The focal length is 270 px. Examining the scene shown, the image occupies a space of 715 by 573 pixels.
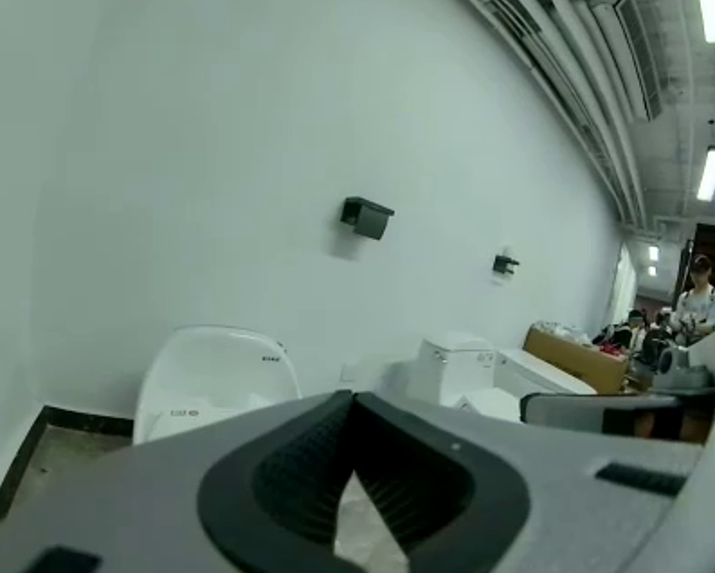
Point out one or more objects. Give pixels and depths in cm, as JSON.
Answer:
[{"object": "toilet", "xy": [211, 373], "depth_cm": 63.9}]

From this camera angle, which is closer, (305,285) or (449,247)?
(305,285)

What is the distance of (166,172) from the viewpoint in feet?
2.302

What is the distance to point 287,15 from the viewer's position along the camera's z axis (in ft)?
2.357

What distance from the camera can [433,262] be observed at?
4.458 feet

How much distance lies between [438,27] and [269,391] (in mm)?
1809

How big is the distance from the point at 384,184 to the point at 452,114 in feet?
1.978

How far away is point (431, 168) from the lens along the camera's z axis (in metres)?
1.216

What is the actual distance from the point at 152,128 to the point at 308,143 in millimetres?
535

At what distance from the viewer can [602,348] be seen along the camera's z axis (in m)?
1.903

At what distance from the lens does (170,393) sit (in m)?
0.560

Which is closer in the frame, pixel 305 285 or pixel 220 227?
pixel 220 227

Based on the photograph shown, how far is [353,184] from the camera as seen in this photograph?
3.405 feet

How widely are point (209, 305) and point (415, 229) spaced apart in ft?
3.048

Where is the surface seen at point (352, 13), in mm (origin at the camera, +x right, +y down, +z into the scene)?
(-19, -1145, 827)

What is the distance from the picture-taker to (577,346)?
6.048ft

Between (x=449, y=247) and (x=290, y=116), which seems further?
(x=449, y=247)

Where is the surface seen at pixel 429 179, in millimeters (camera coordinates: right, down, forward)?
(349, -513, 1225)
